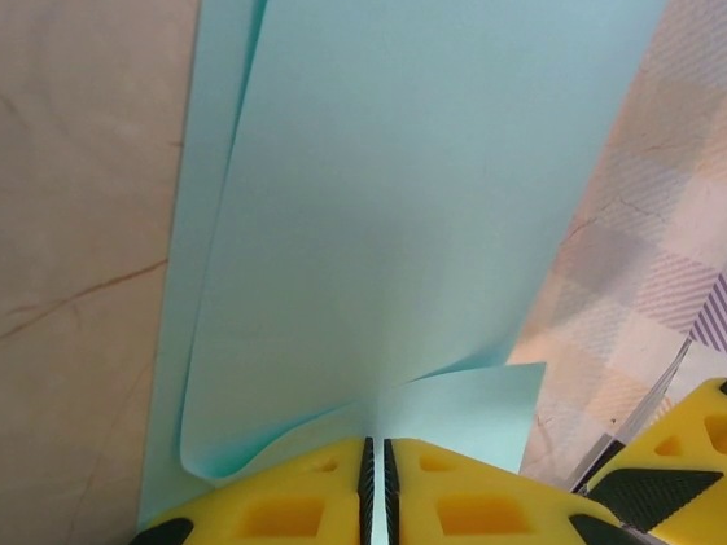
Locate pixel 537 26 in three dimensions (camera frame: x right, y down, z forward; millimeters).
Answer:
(27, -38, 78)

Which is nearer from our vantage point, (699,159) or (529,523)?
(529,523)

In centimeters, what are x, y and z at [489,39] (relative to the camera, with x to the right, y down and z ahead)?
(1.8, -3.3, 7.1)

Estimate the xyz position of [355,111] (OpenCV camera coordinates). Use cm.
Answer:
(-0.1, -1.9, 5.9)

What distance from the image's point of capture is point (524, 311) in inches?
4.95

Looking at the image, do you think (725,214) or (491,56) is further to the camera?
(725,214)

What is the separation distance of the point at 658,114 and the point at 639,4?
50mm

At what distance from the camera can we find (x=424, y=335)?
0.09 metres

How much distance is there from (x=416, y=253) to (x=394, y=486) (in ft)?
0.12

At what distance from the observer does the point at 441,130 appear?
0.07 metres

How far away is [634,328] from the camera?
0.853 ft

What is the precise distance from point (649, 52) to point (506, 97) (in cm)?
6.1

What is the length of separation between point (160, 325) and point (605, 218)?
0.13m

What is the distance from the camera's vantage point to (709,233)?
0.31m

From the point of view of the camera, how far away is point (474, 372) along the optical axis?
11.0 centimetres

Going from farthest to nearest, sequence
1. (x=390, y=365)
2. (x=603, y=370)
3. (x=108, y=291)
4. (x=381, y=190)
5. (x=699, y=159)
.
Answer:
1. (x=603, y=370)
2. (x=699, y=159)
3. (x=390, y=365)
4. (x=381, y=190)
5. (x=108, y=291)

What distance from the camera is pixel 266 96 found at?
5.0 centimetres

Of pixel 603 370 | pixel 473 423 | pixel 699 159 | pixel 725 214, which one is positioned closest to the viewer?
pixel 473 423

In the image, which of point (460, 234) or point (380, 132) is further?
point (460, 234)

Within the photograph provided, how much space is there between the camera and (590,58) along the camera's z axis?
95mm

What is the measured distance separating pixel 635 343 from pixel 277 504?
0.905 feet

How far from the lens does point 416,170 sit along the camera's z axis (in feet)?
0.23

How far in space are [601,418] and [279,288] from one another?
312 millimetres
